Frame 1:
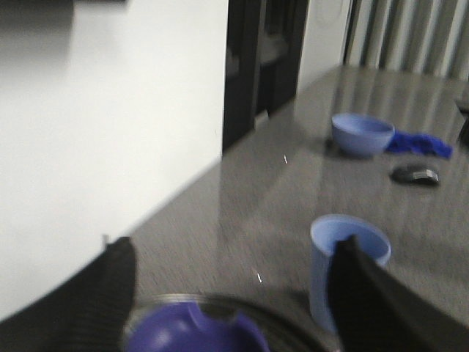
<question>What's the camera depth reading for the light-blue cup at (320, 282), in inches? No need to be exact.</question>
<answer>15 inches</answer>
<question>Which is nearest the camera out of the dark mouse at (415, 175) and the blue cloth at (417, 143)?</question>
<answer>The dark mouse</answer>
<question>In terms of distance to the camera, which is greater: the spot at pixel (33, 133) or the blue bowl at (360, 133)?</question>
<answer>The blue bowl at (360, 133)</answer>
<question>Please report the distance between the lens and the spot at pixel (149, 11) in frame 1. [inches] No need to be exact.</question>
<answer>19 inches</answer>
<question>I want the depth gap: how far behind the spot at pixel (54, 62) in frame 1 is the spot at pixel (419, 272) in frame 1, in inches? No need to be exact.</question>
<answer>6 inches</answer>
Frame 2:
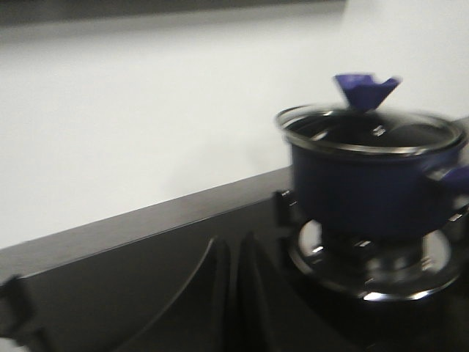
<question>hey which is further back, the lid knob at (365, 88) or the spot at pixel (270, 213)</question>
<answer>The spot at pixel (270, 213)</answer>
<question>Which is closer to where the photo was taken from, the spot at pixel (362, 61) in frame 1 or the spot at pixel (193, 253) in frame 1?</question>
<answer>The spot at pixel (193, 253) in frame 1</answer>
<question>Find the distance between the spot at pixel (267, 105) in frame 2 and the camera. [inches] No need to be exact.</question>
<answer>24 inches</answer>
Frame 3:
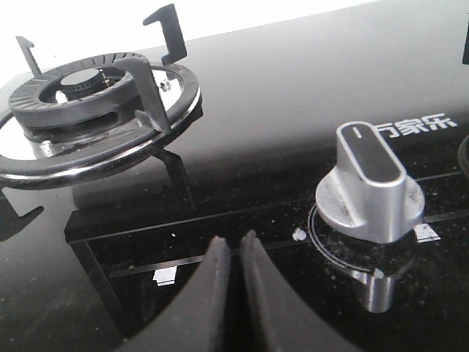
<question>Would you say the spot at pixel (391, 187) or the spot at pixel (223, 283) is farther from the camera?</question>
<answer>The spot at pixel (391, 187)</answer>
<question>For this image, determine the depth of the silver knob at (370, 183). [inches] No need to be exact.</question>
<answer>5 inches</answer>
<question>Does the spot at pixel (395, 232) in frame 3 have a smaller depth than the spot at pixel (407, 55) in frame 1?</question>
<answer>Yes</answer>
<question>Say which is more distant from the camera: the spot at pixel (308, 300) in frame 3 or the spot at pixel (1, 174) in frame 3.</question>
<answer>The spot at pixel (1, 174) in frame 3</answer>
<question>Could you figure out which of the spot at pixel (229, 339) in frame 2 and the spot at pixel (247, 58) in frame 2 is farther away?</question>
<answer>The spot at pixel (247, 58) in frame 2</answer>
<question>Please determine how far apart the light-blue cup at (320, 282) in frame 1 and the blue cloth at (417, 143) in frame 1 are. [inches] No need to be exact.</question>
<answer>28 inches</answer>
